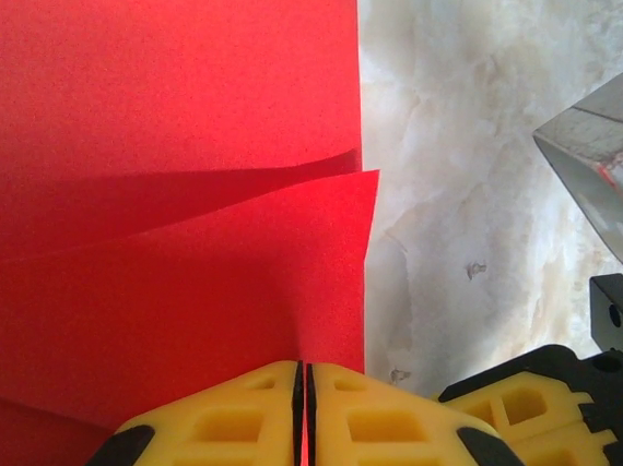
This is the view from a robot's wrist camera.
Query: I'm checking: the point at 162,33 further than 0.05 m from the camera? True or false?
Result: True
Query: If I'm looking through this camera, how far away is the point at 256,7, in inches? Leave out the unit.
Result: 3.2
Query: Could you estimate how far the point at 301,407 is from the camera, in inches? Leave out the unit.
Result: 3.4
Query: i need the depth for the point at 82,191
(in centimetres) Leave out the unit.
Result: 6.3
